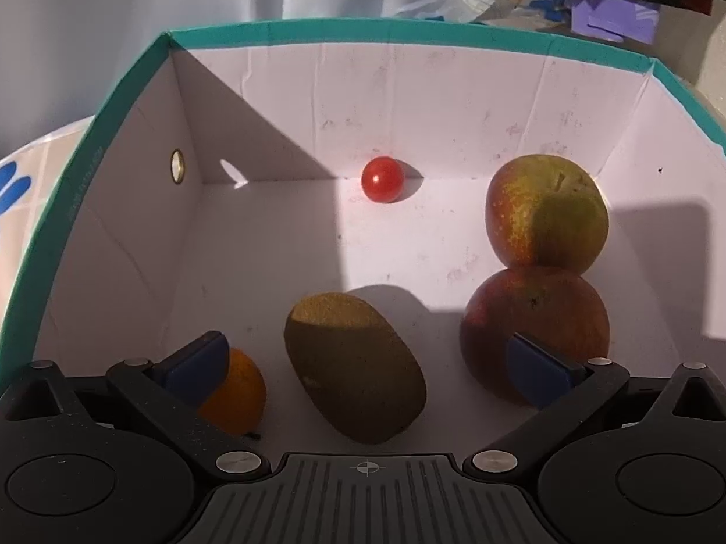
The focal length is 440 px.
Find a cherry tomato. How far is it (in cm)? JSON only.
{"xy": [382, 178], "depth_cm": 25.4}
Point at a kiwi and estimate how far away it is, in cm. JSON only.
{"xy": [356, 367], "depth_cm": 16.1}
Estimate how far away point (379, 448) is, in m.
0.172
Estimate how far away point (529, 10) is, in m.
0.500
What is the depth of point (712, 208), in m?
0.178
